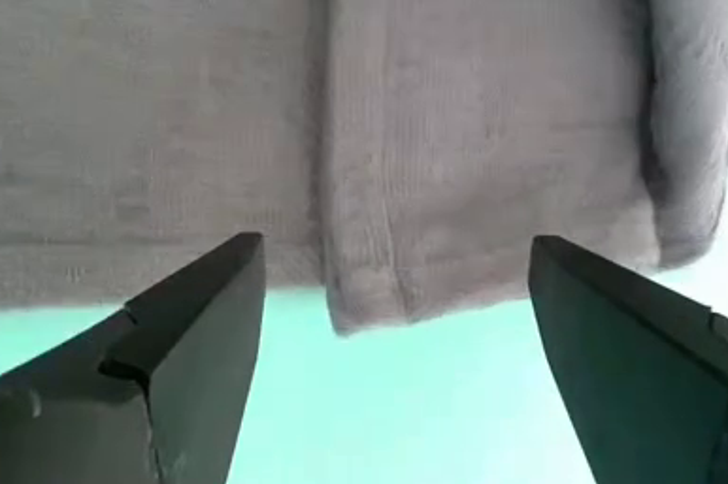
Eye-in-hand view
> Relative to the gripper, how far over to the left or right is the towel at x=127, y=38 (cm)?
left: 6 cm
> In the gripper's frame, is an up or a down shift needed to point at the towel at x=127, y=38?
up
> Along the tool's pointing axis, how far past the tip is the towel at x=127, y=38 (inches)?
roughly 2 in
